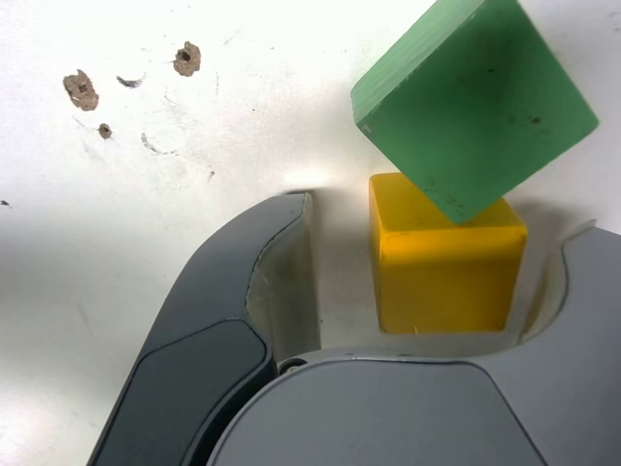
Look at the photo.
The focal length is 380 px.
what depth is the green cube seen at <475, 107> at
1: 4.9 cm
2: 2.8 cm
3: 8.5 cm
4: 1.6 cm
3

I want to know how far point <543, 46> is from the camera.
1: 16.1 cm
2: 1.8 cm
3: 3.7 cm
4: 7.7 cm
4

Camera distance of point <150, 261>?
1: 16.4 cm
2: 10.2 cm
1

